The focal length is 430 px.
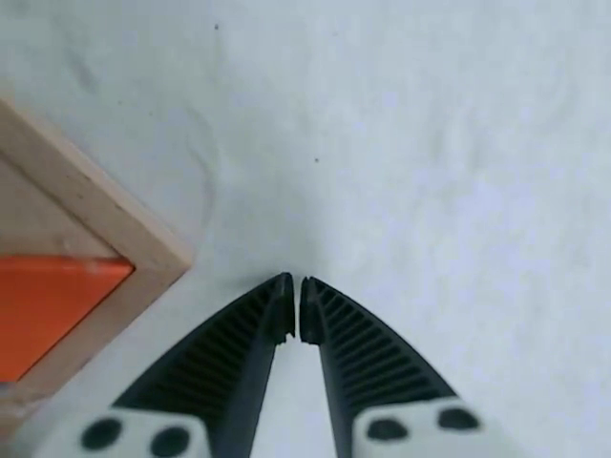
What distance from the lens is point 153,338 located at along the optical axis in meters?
0.125

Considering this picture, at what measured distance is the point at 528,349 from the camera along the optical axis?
0.134m

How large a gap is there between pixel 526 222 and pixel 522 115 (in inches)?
1.16

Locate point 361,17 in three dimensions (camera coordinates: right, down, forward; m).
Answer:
(0.011, -0.050, 0.101)

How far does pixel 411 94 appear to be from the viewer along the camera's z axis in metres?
0.108

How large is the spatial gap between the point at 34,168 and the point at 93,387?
0.067 metres

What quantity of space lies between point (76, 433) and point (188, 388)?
0.020m

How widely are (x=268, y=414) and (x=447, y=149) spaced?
0.096 meters

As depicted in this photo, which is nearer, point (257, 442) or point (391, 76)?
point (391, 76)

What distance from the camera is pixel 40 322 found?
10.9 cm

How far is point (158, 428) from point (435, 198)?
0.084 meters

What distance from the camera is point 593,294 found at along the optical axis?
0.129 metres

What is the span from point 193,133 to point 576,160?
101 mm

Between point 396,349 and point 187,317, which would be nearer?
point 396,349

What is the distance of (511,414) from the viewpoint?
141 millimetres

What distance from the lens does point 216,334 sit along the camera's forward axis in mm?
99

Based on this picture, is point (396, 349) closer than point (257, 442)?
Yes

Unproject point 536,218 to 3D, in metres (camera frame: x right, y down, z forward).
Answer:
(0.061, -0.003, 0.120)

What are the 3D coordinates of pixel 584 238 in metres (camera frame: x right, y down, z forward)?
(0.076, 0.002, 0.123)

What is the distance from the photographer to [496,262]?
124 millimetres

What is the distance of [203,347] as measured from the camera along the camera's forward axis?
0.312ft
